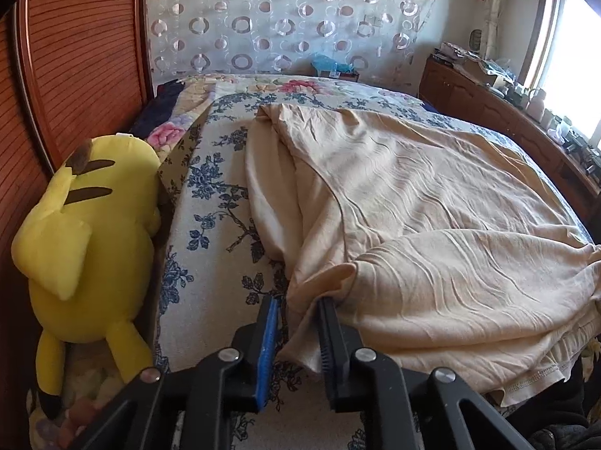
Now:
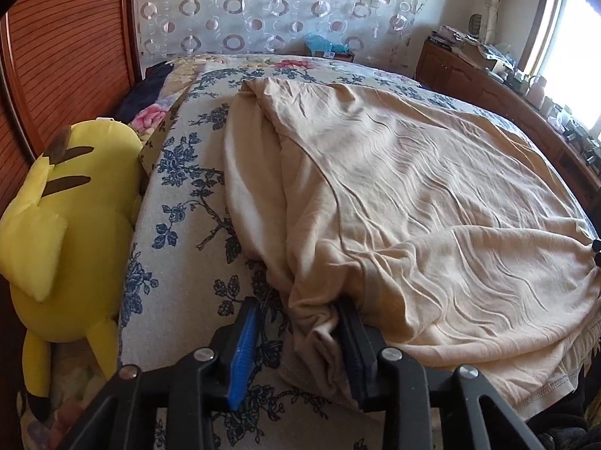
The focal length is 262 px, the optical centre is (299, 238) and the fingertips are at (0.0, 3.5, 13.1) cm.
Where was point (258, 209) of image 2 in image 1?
[279, 220]
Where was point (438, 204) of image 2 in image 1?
[431, 214]
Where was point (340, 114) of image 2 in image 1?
[346, 137]
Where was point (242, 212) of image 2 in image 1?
[265, 221]
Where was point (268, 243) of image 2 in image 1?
[288, 247]
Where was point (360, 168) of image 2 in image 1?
[362, 185]
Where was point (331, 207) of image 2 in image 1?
[336, 217]
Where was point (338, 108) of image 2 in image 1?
[344, 131]
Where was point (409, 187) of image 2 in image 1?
[406, 201]
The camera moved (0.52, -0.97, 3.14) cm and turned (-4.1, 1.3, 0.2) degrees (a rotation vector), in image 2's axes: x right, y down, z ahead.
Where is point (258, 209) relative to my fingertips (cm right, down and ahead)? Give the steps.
Same point in image 1: (279, 220)
Lens distortion: small
With the camera's turn undone = (279, 220) rotated by (4.1, -1.3, -0.2) degrees = (273, 201)
Parallax in x = 273 - 258 = 15 px
Pixels from centre = 273 - 299 = -26 px
Depth = (focal length * move right - pixels from centre * move ahead) / parallax = (262 * 0.52 - (-26) * 3.14) / 15 = (136.24 - (-81.64)) / 15 = 217.88 / 15 = 14.5 cm
Right of the camera = (x - centre x) * depth / focal length = (258 - 299) * 14.5 / 262 = -2.3 cm
Down from the camera = (y - centre y) * depth / focal length = (209 - 238) * 14.5 / 262 = -1.6 cm
From the fingertips = (right, down, depth) - fingertips = (-2.3, -1.6, 14.5) - (0.0, 3.5, 13.1) = (-2.3, -5.1, 1.4) cm
Would closing now pinch that exact spot? no
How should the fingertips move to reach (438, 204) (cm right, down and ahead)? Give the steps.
Same point in image 1: (431, 214)
Lens distortion: too large to triangulate
Depth ~ 17.8 cm
Right of the camera ~ 10.6 cm
Down from the camera ~ -2.6 cm
From the fingertips = (right, down, depth) - fingertips = (10.6, -2.6, 17.8) - (0.0, 3.5, 13.1) = (10.6, -6.1, 4.7) cm
Would closing now pinch that exact spot? no
